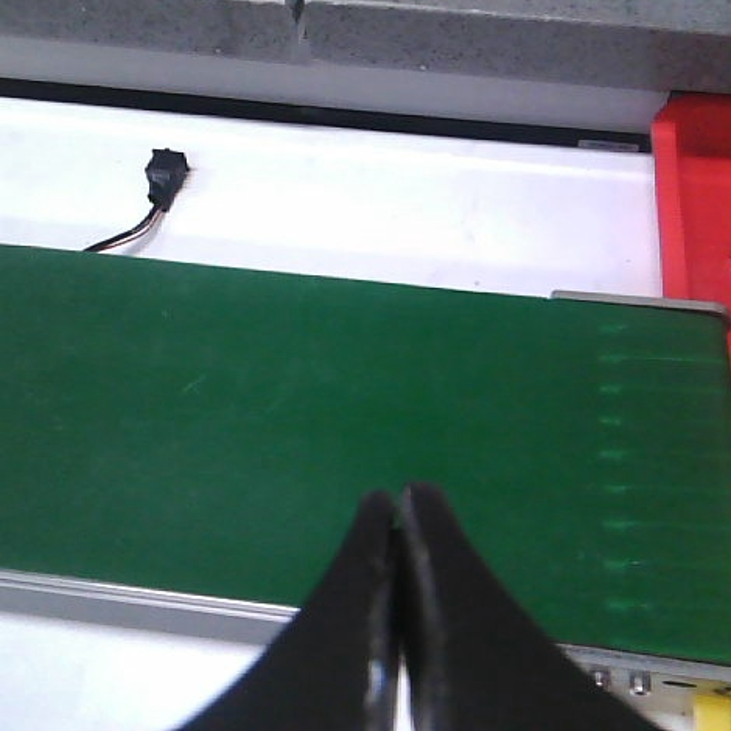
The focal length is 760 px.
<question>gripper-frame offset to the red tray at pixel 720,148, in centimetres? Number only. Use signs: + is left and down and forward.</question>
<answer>(-19.3, -1.5, 38.3)</answer>
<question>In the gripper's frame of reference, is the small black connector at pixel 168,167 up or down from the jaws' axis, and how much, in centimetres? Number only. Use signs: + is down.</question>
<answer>-0.5</answer>
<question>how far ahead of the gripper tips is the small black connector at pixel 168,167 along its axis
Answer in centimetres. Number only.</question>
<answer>38.0</answer>
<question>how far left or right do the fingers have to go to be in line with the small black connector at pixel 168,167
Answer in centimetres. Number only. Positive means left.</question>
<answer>14.3</answer>
